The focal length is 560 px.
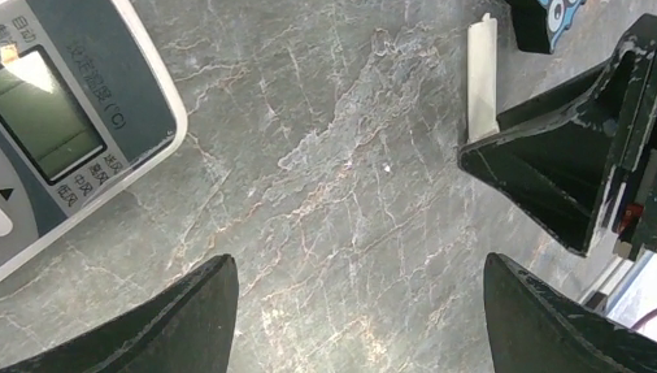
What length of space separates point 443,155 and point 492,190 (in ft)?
0.20

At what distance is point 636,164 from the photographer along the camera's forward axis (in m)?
0.20

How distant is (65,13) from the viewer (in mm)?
124

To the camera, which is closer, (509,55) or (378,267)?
(378,267)

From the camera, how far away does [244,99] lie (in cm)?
18.2

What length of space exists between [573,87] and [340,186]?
0.12 m

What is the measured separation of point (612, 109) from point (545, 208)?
6.6cm

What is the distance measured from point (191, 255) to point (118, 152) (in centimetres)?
5.3

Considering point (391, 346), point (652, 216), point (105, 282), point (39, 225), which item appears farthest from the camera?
point (391, 346)

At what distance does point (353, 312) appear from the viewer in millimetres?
253

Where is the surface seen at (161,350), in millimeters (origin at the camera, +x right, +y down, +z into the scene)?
(-27, 27, 94)

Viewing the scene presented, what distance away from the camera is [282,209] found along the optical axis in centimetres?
20.5

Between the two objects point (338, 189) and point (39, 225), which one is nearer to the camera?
point (39, 225)

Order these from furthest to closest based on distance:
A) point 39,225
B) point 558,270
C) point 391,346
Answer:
point 558,270, point 391,346, point 39,225

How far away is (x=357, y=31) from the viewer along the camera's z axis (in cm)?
20.9

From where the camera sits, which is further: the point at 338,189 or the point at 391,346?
the point at 391,346

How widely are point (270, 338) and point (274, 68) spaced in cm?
10.2

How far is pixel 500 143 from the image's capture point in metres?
0.26

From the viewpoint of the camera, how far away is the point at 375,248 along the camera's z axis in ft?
0.82

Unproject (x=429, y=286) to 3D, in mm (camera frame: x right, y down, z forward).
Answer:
(54, 53, 294)

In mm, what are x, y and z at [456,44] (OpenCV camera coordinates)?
(59, -65, 257)

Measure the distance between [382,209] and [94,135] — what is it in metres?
0.14

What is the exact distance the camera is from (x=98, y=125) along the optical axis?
0.441ft
